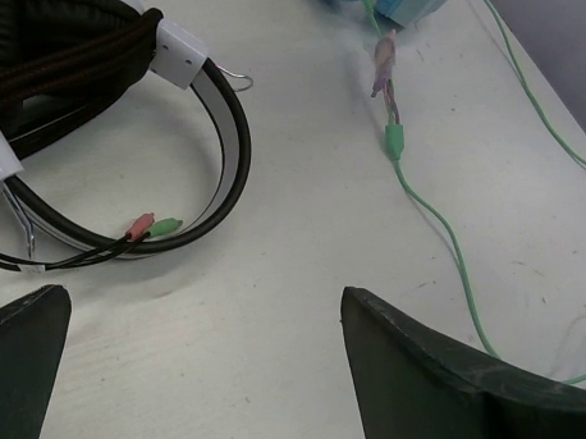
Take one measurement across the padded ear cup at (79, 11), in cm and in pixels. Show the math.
Actual span ≈ 5.5 cm
Opposite edges: (19, 22), (123, 3)
Span in pixels = √((123 − 19)² + (22 − 3)²) = 106 px
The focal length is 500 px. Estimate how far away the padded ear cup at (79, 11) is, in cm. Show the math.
Distance from the camera = focal length × actual span ÷ span in pixels = 500 × 5.5 ÷ 106 = 25.9 cm
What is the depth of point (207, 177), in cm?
34.8
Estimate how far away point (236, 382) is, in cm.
29.4
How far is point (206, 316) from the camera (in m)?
0.30
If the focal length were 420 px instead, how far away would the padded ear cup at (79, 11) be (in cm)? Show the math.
Distance from the camera = focal length × actual span ÷ span in pixels = 420 × 5.5 ÷ 106 = 21.8 cm
